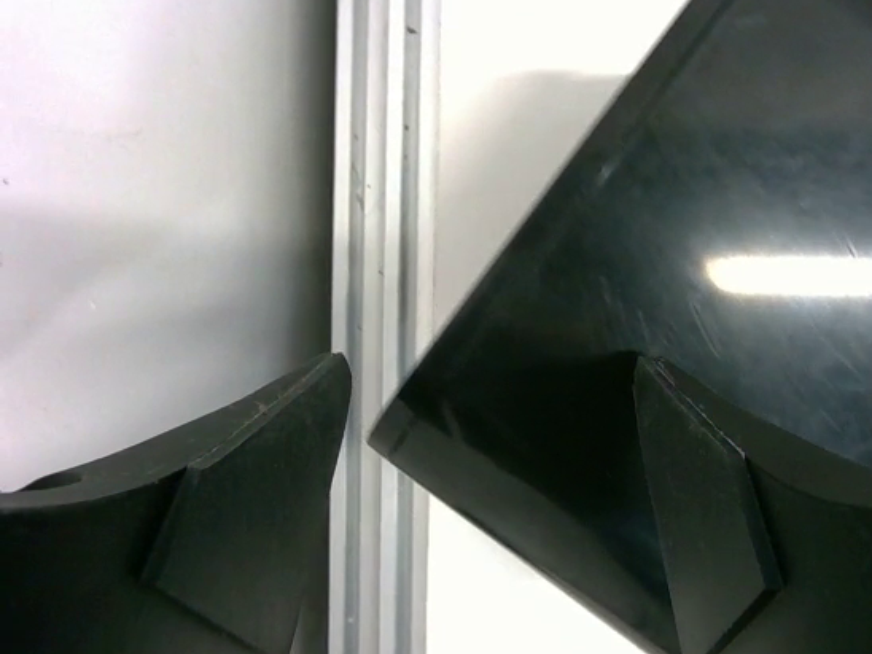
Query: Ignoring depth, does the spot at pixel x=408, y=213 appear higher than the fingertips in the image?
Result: yes
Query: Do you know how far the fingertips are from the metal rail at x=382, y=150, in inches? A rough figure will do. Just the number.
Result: 10
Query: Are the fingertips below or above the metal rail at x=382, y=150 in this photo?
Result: below
